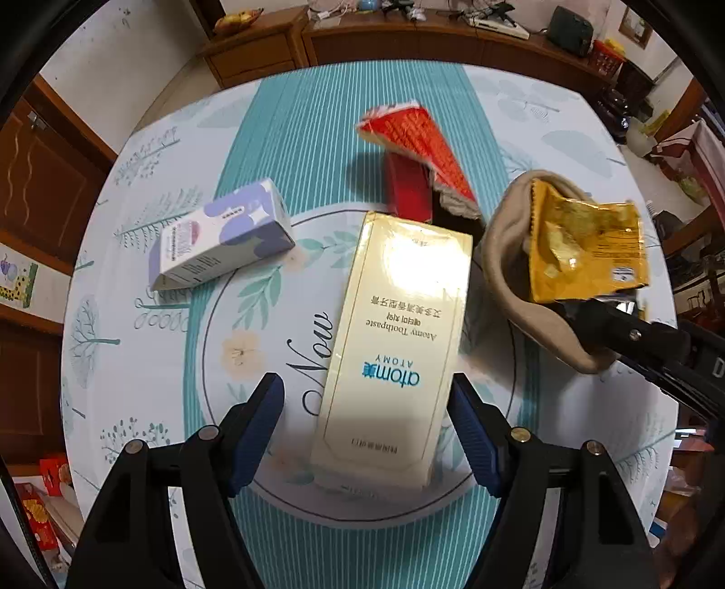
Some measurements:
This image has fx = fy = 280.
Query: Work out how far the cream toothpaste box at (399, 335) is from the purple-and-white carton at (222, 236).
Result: Approximately 0.107m.
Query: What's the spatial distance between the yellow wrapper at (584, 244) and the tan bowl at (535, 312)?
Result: Approximately 0.046m.
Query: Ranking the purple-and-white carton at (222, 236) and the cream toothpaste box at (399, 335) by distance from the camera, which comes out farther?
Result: The purple-and-white carton.
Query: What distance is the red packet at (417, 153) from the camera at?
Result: Approximately 0.123m.
